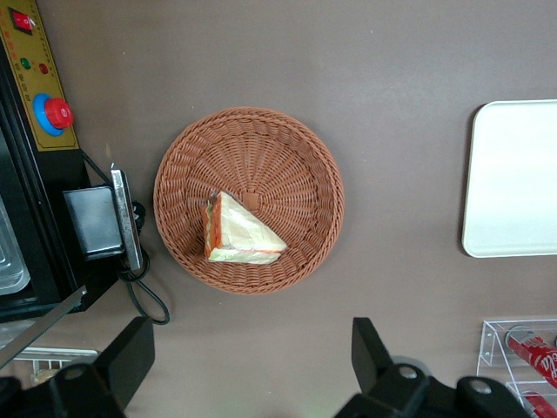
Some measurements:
the cream tray at (513,183) distance from viewpoint: 57 cm
the surface at (408,48) depth estimate: 52 cm
camera-to-sandwich at (239,232) distance: 49 cm
depth reading for the surface at (265,82): 53 cm
the round reddish-brown basket at (287,157) depth (from camera): 54 cm
Euclidean distance the cream tray at (513,183) to the sandwich at (239,232): 47 cm
real distance the surface at (77,52) to the round reddish-brown basket at (287,157): 36 cm
